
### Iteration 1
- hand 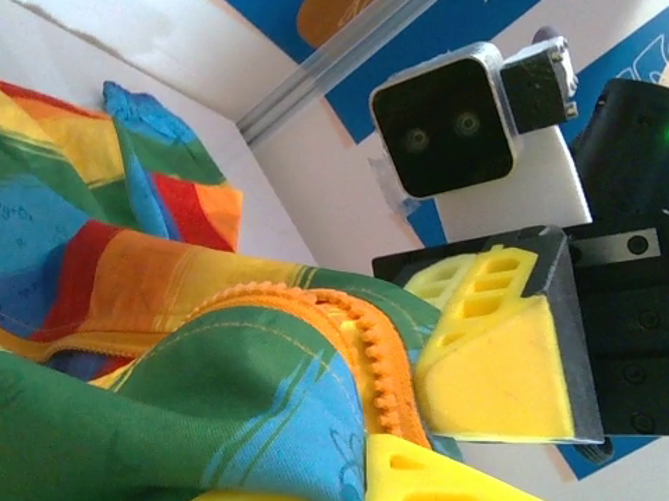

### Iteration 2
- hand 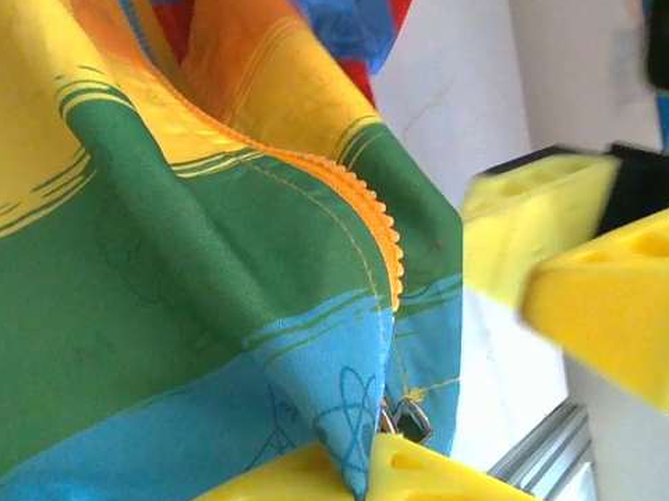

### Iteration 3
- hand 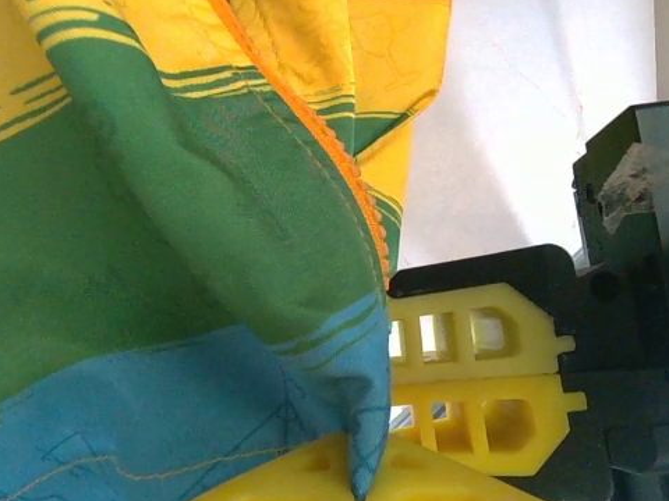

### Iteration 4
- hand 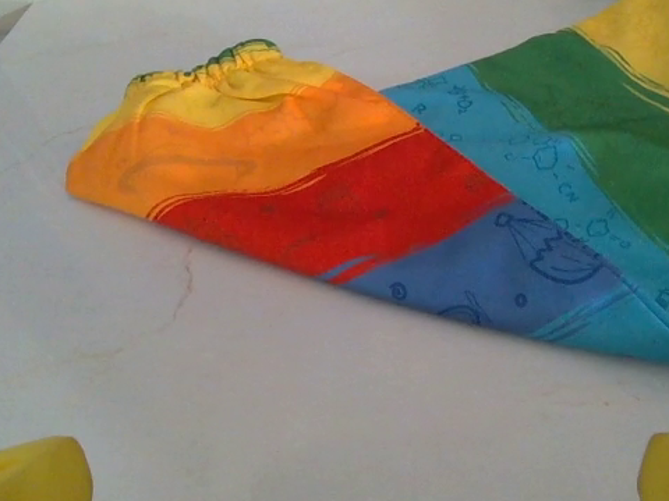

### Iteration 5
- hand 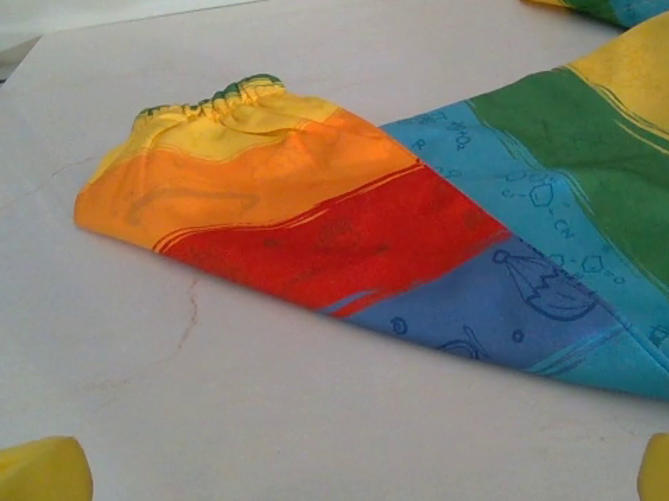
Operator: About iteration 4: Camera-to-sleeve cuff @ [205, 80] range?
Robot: 27.2 cm.
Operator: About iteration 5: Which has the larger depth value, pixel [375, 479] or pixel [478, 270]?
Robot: Pixel [478, 270].
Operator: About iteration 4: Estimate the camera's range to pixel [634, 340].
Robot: 15.2 cm.
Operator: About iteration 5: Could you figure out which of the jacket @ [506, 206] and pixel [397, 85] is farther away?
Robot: Pixel [397, 85].
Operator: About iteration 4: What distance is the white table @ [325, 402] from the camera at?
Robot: 16.9 cm.
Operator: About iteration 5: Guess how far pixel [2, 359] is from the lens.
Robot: 21.7 cm.
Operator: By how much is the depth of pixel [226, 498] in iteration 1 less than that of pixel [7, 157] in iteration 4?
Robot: 22.2 cm.
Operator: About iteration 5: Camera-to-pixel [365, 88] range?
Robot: 30.8 cm.
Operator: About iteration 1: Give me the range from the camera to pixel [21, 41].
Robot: 47.0 cm.
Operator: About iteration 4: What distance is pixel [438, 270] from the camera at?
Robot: 18.1 cm.
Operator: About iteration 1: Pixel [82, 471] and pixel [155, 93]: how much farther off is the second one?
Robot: 56.3 cm.
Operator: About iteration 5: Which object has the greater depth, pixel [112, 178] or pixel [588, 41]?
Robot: Pixel [588, 41].
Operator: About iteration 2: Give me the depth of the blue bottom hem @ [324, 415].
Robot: 7.1 cm.
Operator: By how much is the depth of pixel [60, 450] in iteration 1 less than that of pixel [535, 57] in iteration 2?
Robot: 59.2 cm.
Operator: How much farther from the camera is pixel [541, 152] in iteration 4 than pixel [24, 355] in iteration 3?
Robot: 7.4 cm.
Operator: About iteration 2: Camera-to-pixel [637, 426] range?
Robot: 64.2 cm.
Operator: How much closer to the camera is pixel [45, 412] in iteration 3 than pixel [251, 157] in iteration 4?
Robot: 10.2 cm.
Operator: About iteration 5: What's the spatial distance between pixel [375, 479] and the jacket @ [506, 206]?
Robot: 11.2 cm.
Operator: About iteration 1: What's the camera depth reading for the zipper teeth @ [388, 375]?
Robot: 10.6 cm.
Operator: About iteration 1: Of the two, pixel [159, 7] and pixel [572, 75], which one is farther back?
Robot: Pixel [159, 7].
